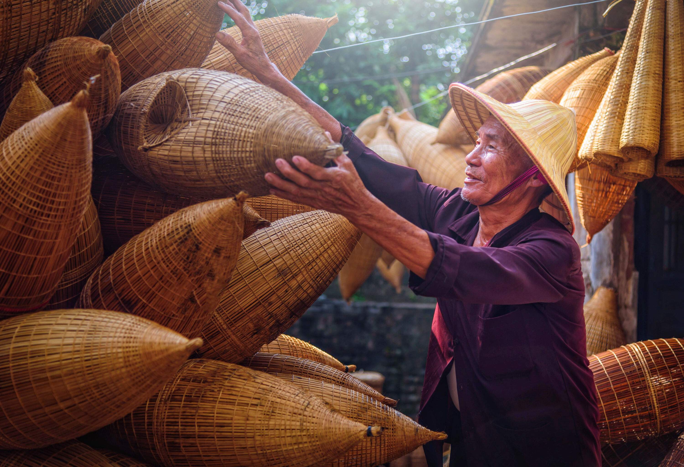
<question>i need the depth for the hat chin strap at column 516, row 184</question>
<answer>1.79 metres</answer>
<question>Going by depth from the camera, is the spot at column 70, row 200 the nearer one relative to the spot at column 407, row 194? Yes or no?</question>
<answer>yes</answer>
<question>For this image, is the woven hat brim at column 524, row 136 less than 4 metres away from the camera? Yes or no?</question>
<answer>yes</answer>
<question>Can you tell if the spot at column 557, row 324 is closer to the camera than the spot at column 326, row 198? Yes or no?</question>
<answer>no</answer>
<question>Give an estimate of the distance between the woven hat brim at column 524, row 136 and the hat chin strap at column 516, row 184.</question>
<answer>0.13 metres</answer>
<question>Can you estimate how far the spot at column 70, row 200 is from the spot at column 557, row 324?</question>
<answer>1.06 metres</answer>
